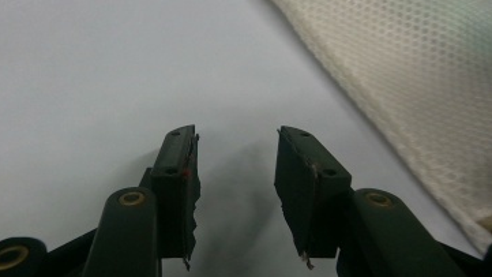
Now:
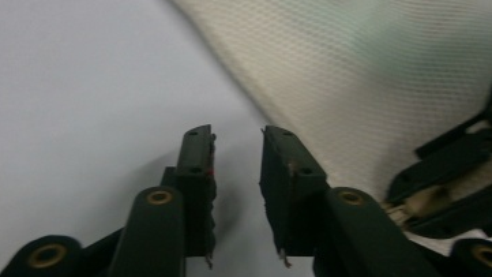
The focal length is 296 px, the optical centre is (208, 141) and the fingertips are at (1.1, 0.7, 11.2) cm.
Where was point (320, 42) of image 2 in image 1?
[422, 28]
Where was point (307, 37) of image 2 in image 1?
[406, 22]
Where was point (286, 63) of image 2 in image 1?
[383, 50]
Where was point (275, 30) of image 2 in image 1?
[371, 15]
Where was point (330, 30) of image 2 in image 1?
[433, 15]
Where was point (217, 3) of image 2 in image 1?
out of view
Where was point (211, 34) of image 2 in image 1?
[299, 19]
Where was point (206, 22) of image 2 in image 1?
[293, 6]
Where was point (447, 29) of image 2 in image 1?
out of view
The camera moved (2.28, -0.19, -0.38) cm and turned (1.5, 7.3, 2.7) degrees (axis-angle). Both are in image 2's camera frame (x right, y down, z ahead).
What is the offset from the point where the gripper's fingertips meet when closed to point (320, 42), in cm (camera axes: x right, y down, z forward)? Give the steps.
In image 1: (422, 28)
Lens distortion: small
Corrected for the turn = (422, 28) rotated by (-1.5, -7.3, -2.7) degrees = (363, 37)
Disparity in x = 363 - 320 = 43 px
Pixels from centre = 363 - 208 = 155 px
Depth = (focal length * move right - pixels from centre * move ahead) / disparity = (296 * 2.28 - 155 * (-0.38)) / 43 = (674.88 - (-58.9)) / 43 = 733.78 / 43 = 17.1 cm
Right of the camera = (x - centre x) * depth / focal length = (320 - 208) * 17.1 / 296 = 6.5 cm
Down from the camera = (y - centre y) * depth / focal length = (42 - 141) * 17.1 / 296 = -5.7 cm
From the fingertips = (right, down, depth) - fingertips = (6.5, -5.7, 17.1) - (1.1, 0.7, 11.2) = (5.4, -6.4, 5.9) cm
Between the fingers? no
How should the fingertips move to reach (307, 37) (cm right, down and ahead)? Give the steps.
In image 1: (406, 22)
Lens distortion: small
Corrected for the turn = (406, 22) rotated by (-1.5, -7.3, -2.7) degrees = (349, 31)
Disparity in x = 349 - 307 = 42 px
Pixels from centre = 349 - 208 = 141 px
Depth = (focal length * move right - pixels from centre * move ahead) / disparity = (296 * 2.28 - 141 * (-0.38)) / 42 = (674.88 - (-53.58)) / 42 = 728.46 / 42 = 17.3 cm
Right of the camera = (x - centre x) * depth / focal length = (307 - 208) * 17.3 / 296 = 5.8 cm
Down from the camera = (y - centre y) * depth / focal length = (37 - 141) * 17.3 / 296 = -6.1 cm
From the fingertips = (right, down, depth) - fingertips = (5.8, -6.1, 17.3) - (1.1, 0.7, 11.2) = (4.7, -6.8, 6.1) cm
Between the fingers? no
